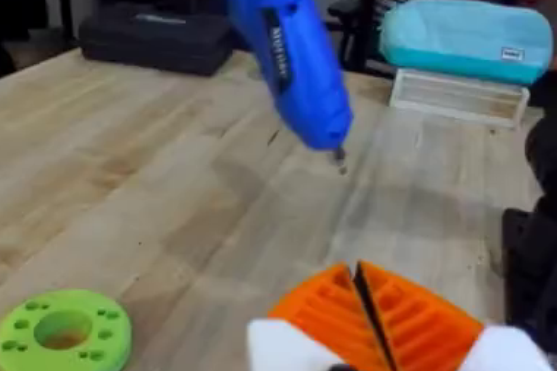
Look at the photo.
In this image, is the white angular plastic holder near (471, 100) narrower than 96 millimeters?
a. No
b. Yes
b. Yes
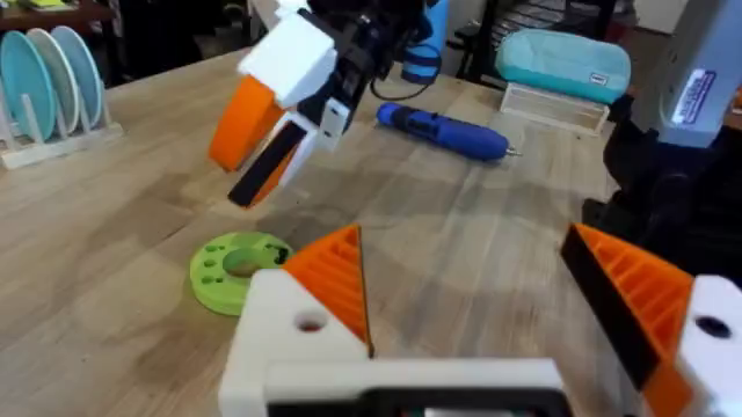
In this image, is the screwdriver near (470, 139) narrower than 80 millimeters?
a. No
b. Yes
b. Yes
